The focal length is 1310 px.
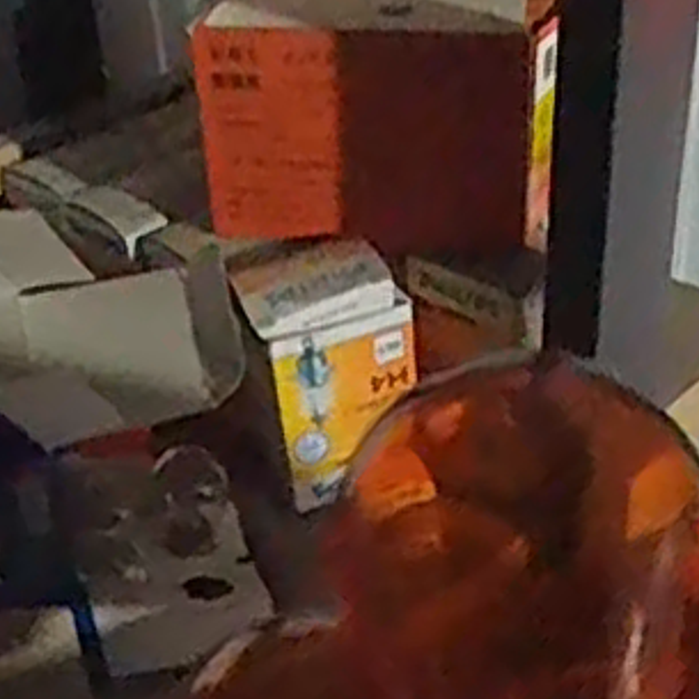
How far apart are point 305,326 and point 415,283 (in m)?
0.053

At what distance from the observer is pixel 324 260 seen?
1.370 ft

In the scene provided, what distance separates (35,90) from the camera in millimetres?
552

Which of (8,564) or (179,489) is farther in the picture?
(179,489)

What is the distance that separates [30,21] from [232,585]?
0.889 ft

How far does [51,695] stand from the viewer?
14.06 inches

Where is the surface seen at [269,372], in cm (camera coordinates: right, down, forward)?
(-2.5, 0.7, 40.6)

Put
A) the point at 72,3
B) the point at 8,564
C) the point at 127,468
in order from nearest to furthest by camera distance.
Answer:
the point at 8,564, the point at 127,468, the point at 72,3

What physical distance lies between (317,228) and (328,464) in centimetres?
8.0

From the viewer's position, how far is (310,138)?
1.410 feet

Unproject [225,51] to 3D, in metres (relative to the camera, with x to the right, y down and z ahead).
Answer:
(-0.039, -0.093, 0.421)

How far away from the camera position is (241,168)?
43.9 centimetres

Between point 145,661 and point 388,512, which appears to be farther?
point 388,512

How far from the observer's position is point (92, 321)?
0.407m

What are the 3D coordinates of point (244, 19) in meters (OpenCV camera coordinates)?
(-0.033, -0.105, 0.428)

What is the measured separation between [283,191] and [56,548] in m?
0.149

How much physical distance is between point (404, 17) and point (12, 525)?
7.87 inches

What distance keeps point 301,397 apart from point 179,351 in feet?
0.136

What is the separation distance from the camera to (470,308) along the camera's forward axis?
43.1 centimetres

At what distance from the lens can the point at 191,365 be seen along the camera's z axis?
1.296 ft

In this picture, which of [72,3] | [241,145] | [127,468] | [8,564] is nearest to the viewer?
[8,564]

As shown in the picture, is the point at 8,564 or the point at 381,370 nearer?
the point at 8,564
